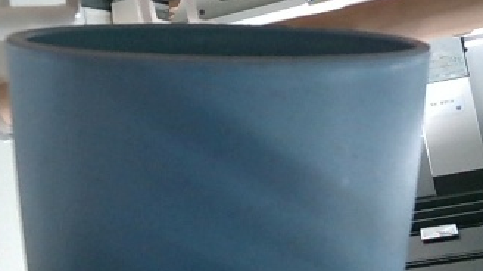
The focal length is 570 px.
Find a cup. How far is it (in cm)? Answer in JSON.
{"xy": [212, 227], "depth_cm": 8.3}
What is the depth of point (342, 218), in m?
0.09
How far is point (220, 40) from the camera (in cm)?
13.7
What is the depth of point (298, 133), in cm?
8.3
